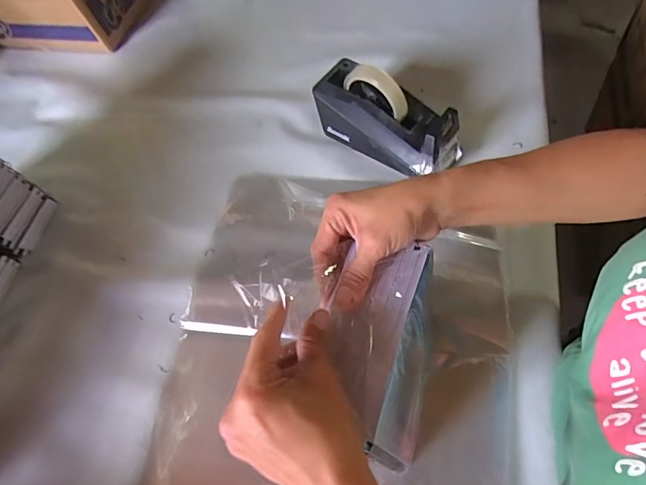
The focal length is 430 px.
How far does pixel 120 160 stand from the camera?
0.734 m

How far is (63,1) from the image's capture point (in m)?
0.788

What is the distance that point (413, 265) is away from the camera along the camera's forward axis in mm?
323

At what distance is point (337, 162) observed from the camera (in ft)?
2.094

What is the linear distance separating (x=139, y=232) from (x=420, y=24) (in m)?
0.575

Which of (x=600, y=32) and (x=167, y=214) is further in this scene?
(x=600, y=32)

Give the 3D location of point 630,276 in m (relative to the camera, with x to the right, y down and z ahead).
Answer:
(0.185, 0.020, 0.238)

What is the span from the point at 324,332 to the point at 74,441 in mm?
386

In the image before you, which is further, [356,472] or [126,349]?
[126,349]

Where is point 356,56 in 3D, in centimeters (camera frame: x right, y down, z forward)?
(6.1, -31.6, 75.3)

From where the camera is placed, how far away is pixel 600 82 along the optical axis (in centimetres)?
166.4

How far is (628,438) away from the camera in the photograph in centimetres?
19.8

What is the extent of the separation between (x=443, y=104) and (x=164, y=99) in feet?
1.510

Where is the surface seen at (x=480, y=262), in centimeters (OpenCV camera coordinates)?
(19.8, 2.5, 51.9)

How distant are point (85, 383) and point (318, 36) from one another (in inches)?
25.56

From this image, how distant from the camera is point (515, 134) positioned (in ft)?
1.985

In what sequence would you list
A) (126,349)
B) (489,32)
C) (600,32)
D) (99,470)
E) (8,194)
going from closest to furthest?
(99,470), (126,349), (8,194), (489,32), (600,32)

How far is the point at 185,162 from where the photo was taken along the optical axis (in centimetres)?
71.1

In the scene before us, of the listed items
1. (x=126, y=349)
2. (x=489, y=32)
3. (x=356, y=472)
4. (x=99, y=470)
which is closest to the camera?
(x=356, y=472)

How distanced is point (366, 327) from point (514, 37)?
0.645 meters

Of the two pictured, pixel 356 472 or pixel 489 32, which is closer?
pixel 356 472

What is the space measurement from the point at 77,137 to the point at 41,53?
0.236 meters

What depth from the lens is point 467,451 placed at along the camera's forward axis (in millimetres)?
426
